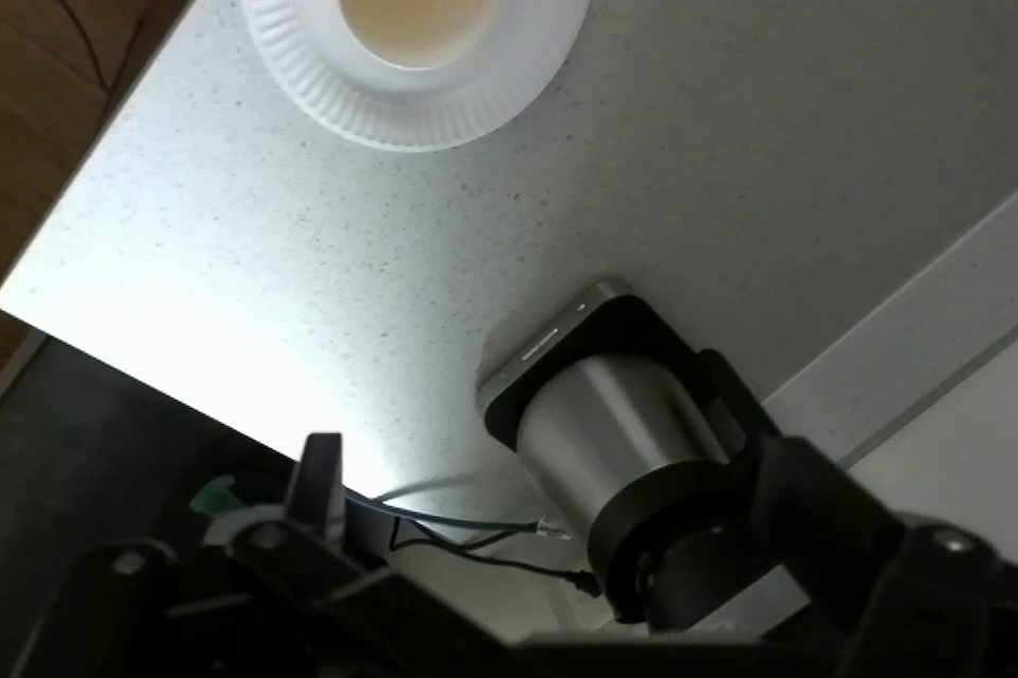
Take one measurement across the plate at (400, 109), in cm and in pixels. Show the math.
Actual size ~ 18.9 cm
Edges: (273, 75), (552, 75)
Apparent size = 552 - 273 = 279 px
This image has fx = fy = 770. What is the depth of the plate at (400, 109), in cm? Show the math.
Distance = focal length * actual size / apparent size = 770 * 18.9 / 279 = 52.2 cm
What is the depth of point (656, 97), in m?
0.572
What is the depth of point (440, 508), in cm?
77.3
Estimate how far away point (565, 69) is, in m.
0.546
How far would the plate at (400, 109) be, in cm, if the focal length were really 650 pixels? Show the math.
Distance = focal length * actual size / apparent size = 650 * 18.9 / 279 = 44.0 cm
